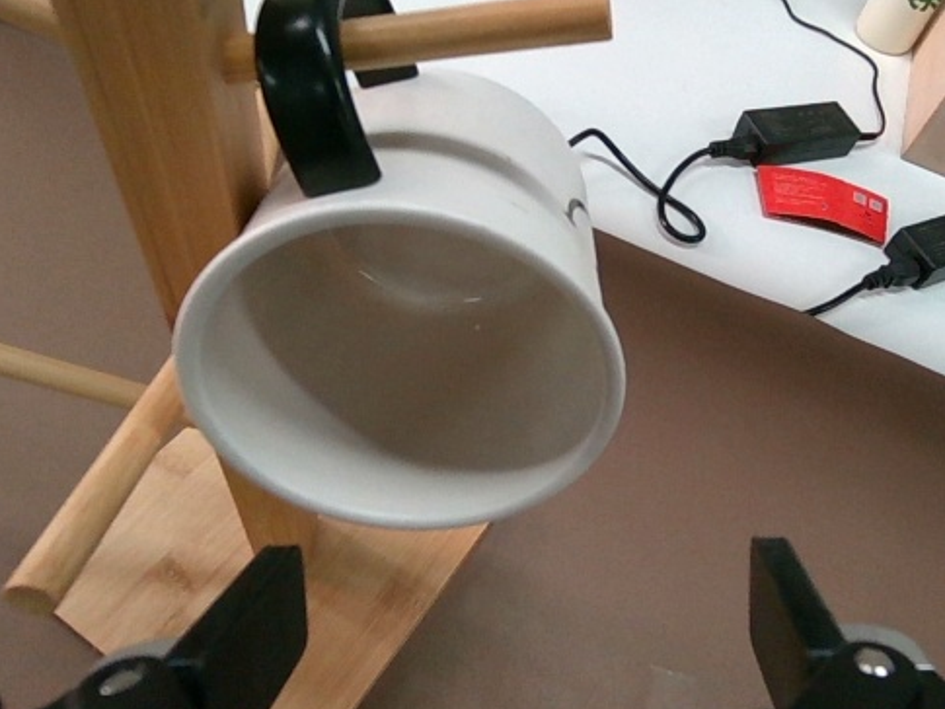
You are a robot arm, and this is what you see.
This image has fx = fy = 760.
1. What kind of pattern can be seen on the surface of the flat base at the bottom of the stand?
It has a natural wood grain pattern.
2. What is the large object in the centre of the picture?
It is a white mug with a black handle, hanging with its open end facing the camera.
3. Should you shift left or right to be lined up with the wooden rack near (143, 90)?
left
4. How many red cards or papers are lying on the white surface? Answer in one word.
One
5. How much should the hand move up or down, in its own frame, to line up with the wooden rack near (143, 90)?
up: 99 millimeters
